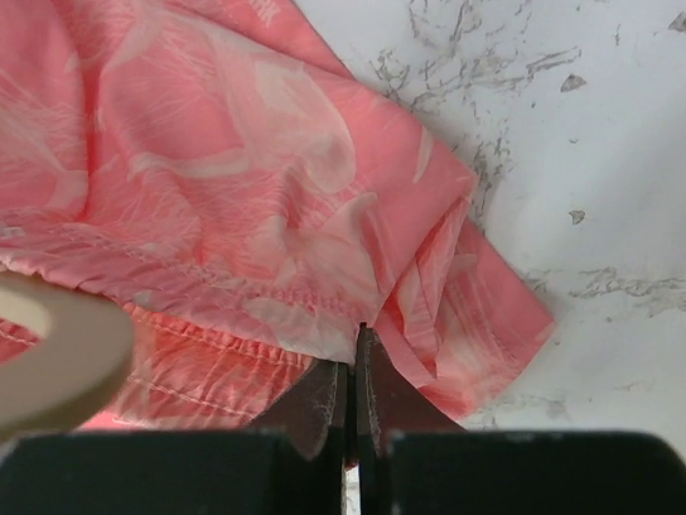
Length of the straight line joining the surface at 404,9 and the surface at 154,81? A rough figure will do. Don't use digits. ten centimetres
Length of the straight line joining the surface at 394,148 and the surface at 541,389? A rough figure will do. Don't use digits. eleven centimetres
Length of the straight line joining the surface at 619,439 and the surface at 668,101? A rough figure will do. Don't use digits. eighteen centimetres
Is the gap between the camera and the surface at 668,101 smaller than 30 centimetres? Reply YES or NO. YES
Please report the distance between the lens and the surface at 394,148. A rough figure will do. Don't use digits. eighteen centimetres
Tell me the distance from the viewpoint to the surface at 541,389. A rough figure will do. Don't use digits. nineteen centimetres
